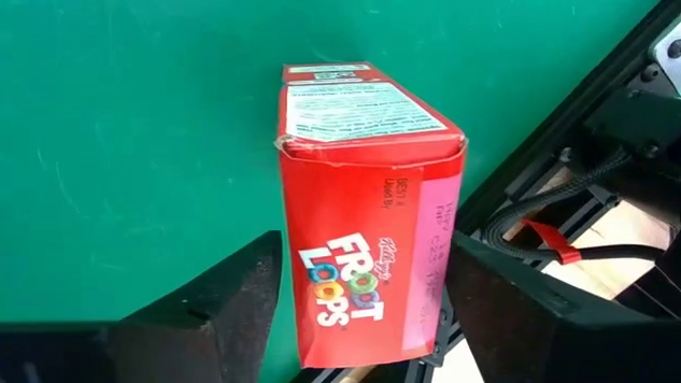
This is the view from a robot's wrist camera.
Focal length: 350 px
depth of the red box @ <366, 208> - 7.9 cm
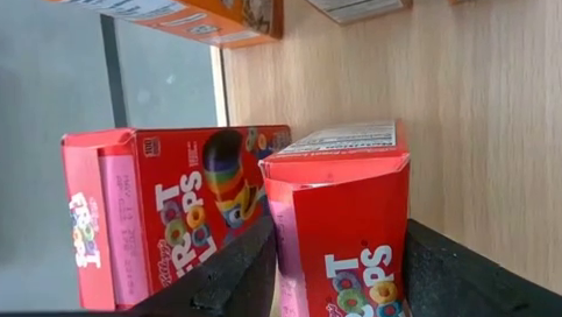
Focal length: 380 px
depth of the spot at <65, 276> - 176.9 cm
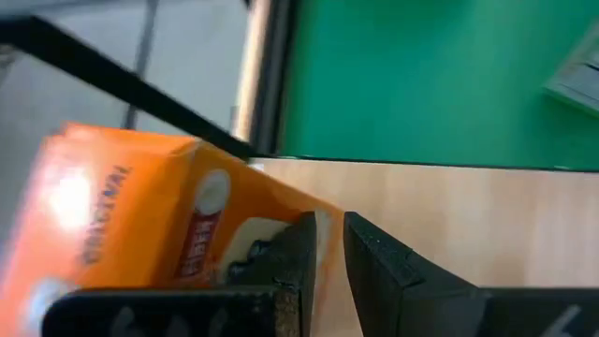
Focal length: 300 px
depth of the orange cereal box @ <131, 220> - 5.1 cm
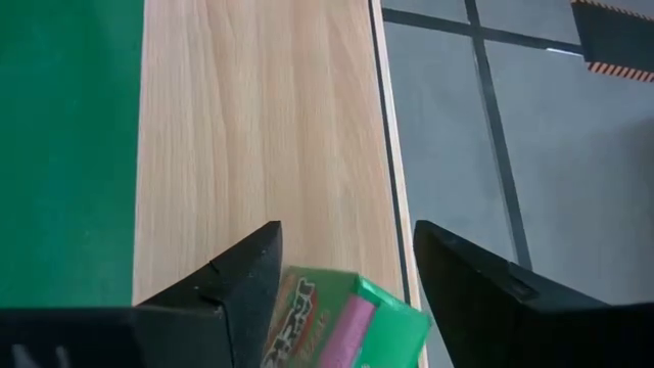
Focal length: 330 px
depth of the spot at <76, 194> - 24.1 cm
